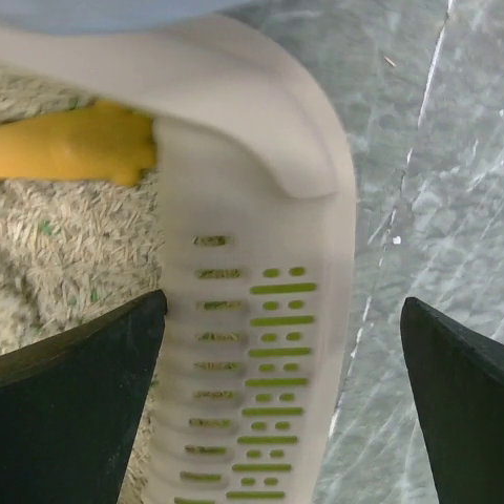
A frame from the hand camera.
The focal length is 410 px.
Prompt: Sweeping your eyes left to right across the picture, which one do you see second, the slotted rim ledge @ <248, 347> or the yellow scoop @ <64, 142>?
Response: The slotted rim ledge.

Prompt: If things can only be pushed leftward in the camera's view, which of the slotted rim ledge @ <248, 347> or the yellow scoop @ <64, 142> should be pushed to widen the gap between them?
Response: The yellow scoop.

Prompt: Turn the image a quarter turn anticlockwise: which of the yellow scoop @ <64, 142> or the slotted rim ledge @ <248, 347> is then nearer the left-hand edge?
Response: The yellow scoop.

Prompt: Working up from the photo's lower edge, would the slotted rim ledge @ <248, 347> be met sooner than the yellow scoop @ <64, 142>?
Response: Yes.

